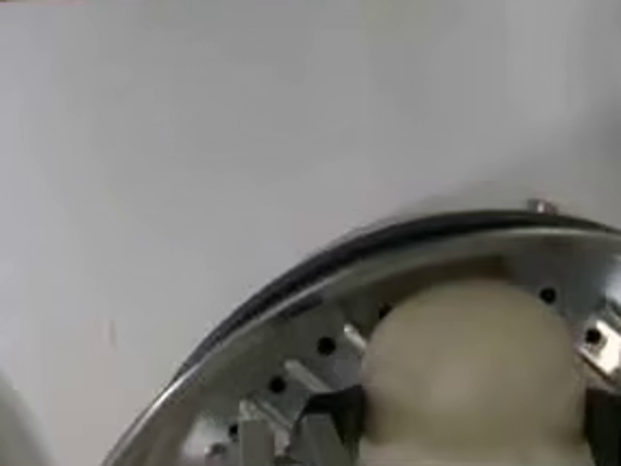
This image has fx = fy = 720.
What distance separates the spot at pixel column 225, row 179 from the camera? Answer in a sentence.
From where the picture was taken, the spot at pixel column 225, row 179 is about 41.4 centimetres away.
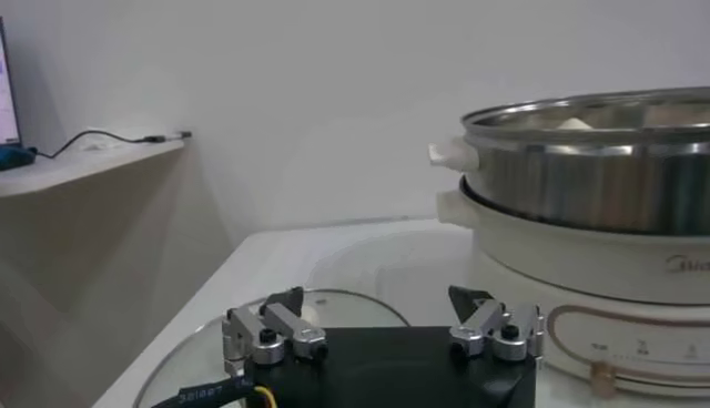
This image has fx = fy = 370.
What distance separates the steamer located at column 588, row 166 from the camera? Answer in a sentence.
From where the picture was taken, the steamer located at column 588, row 166 is about 24.9 centimetres away.
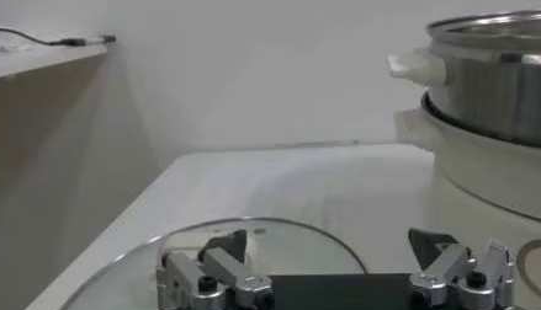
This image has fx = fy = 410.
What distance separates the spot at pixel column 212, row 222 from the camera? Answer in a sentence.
From where the picture was taken, the spot at pixel column 212, row 222 is about 51.4 centimetres away.
